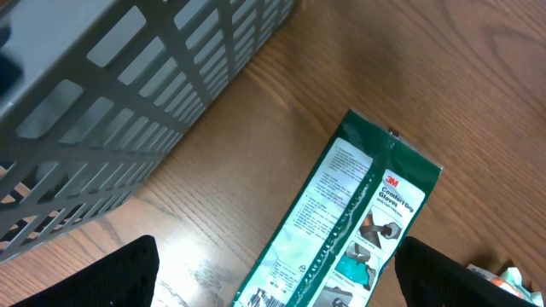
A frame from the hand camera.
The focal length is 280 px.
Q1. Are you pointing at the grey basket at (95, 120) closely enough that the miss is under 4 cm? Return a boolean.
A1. False

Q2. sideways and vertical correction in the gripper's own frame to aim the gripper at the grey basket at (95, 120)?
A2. 3.3 in left; 1.2 in up.

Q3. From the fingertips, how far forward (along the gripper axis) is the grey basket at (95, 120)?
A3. Roughly 2.0 in.

